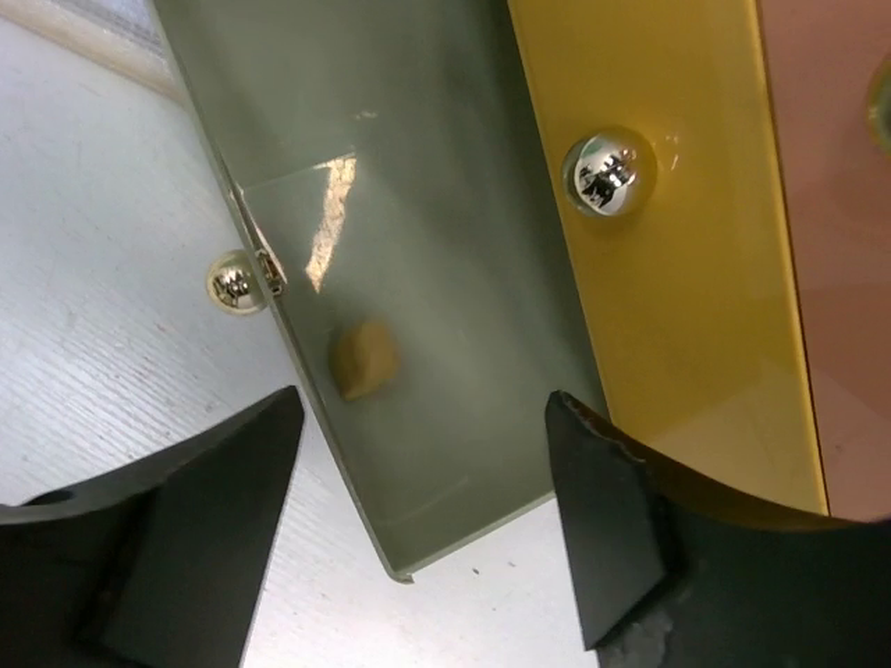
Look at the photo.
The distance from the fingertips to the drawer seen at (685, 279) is 0.077 m.
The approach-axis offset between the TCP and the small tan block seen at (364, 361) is 0.062 m.
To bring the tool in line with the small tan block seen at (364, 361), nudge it left.
